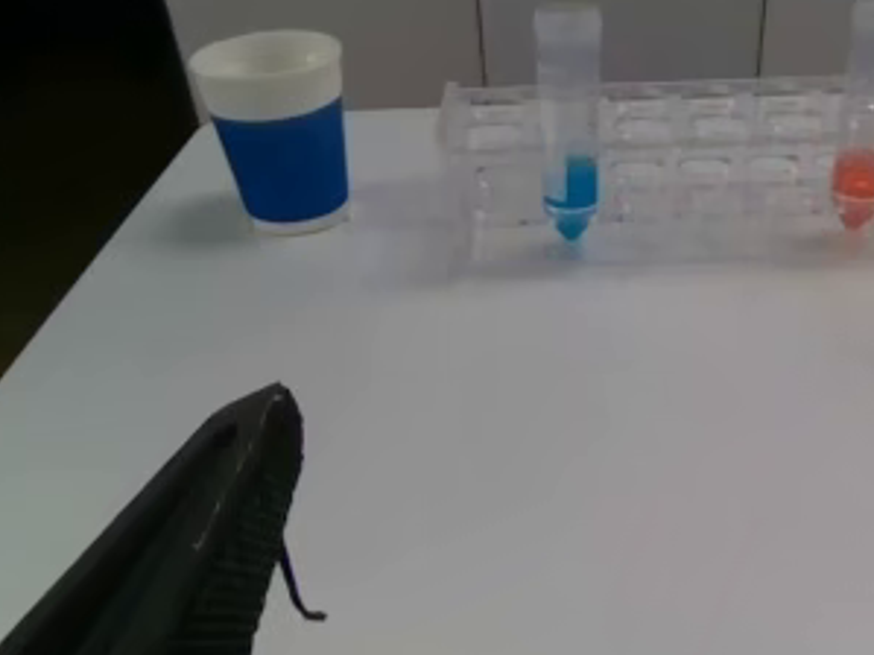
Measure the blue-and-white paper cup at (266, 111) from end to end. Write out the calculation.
Physical size ≈ 10.7 cm
Edge pixels: (263, 34), (273, 232)
Size in the image = √((273 − 263)² + (232 − 34)²) = 198 px
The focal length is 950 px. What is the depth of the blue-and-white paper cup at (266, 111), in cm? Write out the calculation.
Depth = focal length × physical size ÷ size in the image = 950 × 10.7 ÷ 198 = 51.3 cm
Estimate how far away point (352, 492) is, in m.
0.364
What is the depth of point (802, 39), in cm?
131.3
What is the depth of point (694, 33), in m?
1.334
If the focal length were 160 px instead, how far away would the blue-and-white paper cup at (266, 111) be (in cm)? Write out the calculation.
Depth = focal length × physical size ÷ size in the image = 160 × 10.7 ÷ 198 = 8.6 cm
